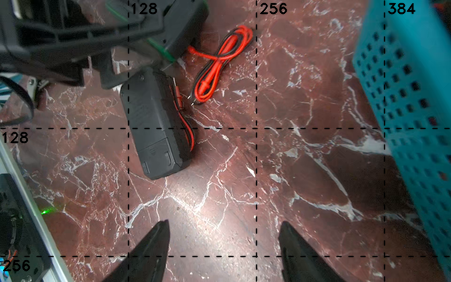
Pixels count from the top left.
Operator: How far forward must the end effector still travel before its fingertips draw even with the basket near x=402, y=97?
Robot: 1.9 in
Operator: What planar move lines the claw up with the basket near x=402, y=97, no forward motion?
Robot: right: 4.9 in, then up: 2.5 in
